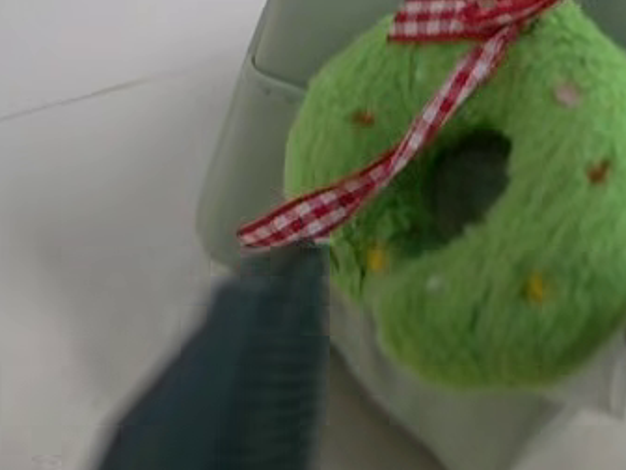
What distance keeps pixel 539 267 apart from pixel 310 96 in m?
0.049

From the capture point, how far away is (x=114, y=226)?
204 millimetres

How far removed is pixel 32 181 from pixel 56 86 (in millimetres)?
45

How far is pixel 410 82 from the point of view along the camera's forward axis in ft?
0.353

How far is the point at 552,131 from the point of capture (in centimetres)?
9.5

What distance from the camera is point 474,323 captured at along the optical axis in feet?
0.307

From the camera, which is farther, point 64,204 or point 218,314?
point 64,204

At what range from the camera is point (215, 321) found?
84 mm

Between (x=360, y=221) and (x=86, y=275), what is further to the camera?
(x=86, y=275)

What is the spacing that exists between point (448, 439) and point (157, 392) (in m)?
0.097

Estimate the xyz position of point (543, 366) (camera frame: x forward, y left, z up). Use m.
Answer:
(0.092, -0.030, -0.017)

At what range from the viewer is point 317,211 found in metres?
0.110

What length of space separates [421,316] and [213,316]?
0.028 meters

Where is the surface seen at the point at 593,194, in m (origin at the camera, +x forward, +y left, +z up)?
(0.090, -0.036, 0.005)

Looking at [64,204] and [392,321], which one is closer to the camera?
[392,321]

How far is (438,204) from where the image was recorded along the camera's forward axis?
0.359 feet

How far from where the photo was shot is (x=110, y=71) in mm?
252

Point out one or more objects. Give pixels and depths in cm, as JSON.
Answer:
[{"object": "green plush keychain", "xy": [487, 206], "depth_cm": 10.3}]
